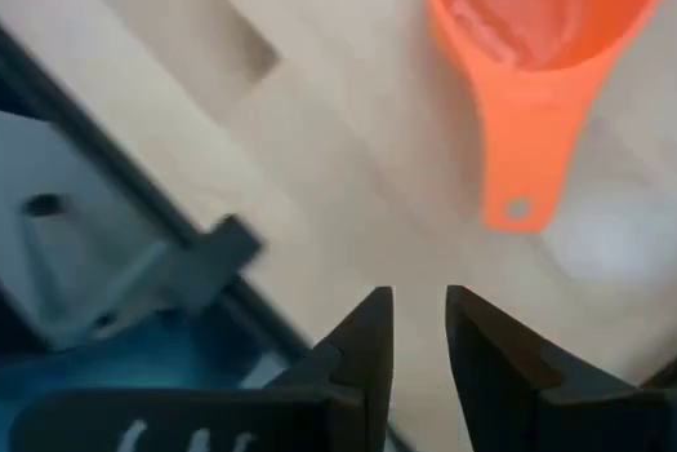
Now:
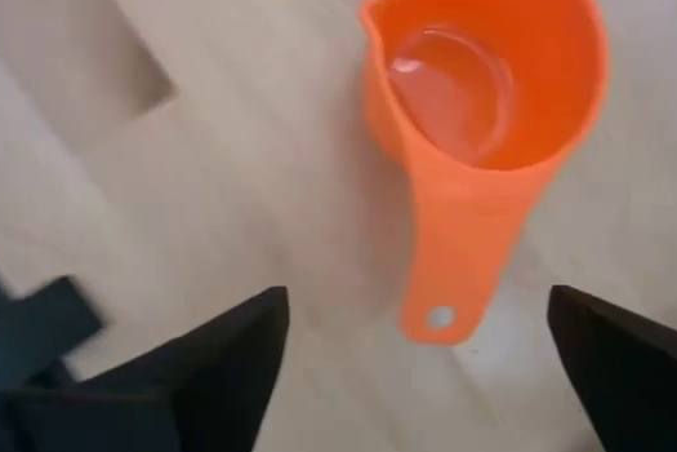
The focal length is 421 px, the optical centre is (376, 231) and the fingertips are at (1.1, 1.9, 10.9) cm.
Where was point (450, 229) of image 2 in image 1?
[517, 131]
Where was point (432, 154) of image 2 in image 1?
[491, 67]
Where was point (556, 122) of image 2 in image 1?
[621, 8]
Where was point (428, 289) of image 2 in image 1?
[503, 185]
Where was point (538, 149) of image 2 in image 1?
[602, 40]
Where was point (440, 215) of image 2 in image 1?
[502, 119]
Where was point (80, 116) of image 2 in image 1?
[215, 92]
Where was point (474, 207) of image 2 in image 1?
[536, 108]
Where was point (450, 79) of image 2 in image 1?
out of view
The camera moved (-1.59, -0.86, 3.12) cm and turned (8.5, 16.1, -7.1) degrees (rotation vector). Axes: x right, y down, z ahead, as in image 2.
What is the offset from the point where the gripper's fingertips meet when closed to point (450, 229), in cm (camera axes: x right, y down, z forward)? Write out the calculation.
Same point in image 1: (517, 131)
Lens distortion: small
With the camera's turn undone = (517, 131) rotated by (-8.5, -16.1, 7.1) degrees = (399, 209)
Shift in x = 399 - 450 = -51 px
Pixels from centre = 399 - 376 = 23 px
Depth = (focal length · move right - pixels from centre · move ahead) / shift = (421 · (-1.59) - 23 · 3.12) / (-51) = (-669.39 - 71.76) / (-51) = -741.15 / (-51) = 14.5 cm
Right of the camera = (x - centre x) · depth / focal length = (450 - 376) · 14.5 / 421 = 2.5 cm
Down from the camera = (y - centre y) · depth / focal length = (229 - 231) · 14.5 / 421 = -0.1 cm
From the fingertips = (right, down, depth) - fingertips = (2.5, -0.1, 14.5) - (1.1, 1.9, 10.9) = (1.4, -2.0, 3.6) cm
If I closed now, would that point be between the fingertips? no
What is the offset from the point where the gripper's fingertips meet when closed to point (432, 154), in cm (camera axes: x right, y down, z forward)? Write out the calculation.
Same point in image 1: (491, 67)
Lens distortion: small
With the camera's turn undone = (491, 67) rotated by (-8.5, -16.1, 7.1) degrees = (382, 148)
Shift in x = 382 - 432 = -50 px
Pixels from centre = 382 - 376 = 6 px
Depth = (focal length · move right - pixels from centre · move ahead) / shift = (421 · (-1.59) - 6 · 3.12) / (-50) = (-669.39 - 18.72) / (-50) = -688.11 / (-50) = 13.8 cm
Right of the camera = (x - centre x) · depth / focal length = (432 - 376) · 13.8 / 421 = 1.8 cm
Down from the camera = (y - centre y) · depth / focal length = (154 - 231) · 13.8 / 421 = -2.5 cm
From the fingertips = (right, down, depth) - fingertips = (1.8, -2.5, 13.8) - (1.1, 1.9, 10.9) = (0.7, -4.4, 2.9) cm
If I closed now, would that point be between the fingertips? no
